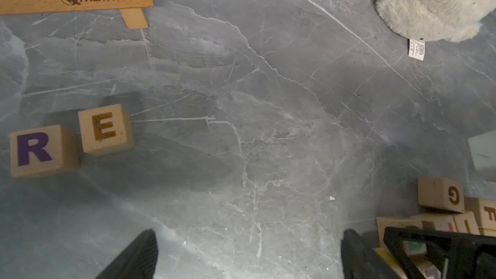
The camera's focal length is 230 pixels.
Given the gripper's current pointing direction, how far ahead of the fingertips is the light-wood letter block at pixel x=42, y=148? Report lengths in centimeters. I'd say 6.8 centimeters.
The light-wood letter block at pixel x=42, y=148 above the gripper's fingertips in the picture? Yes.
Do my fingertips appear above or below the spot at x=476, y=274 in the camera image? The fingertips appear above the spot at x=476, y=274 in the camera image.
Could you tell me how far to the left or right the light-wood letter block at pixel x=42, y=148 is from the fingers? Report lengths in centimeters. 14.5 centimeters to the left, roughly.
